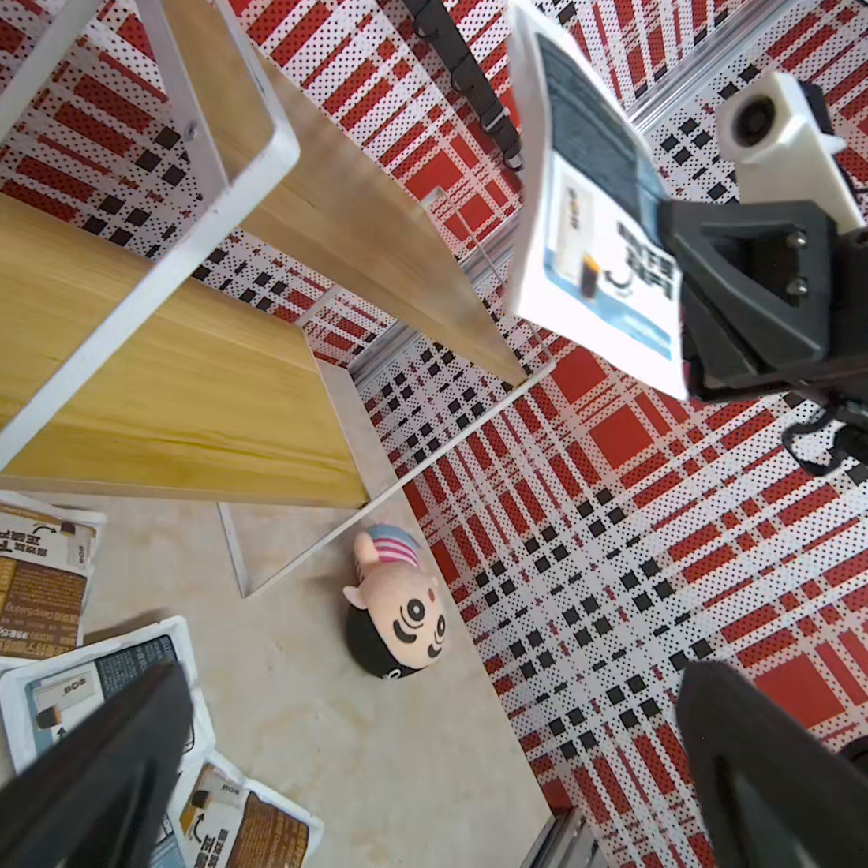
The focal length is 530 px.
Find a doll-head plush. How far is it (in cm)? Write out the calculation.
Pixel: (395, 616)
Opposite edges: (349, 603), (442, 599)
Size in the image = √((442 − 349)² + (603 − 599)²) = 93 px
Actual size ≈ 10.4 cm
Distance from the camera = focal length × actual size ÷ size in the image = 530 × 10.4 ÷ 93 = 59.3 cm
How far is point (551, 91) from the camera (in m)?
0.17
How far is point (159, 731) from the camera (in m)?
0.09
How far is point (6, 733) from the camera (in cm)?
32.1
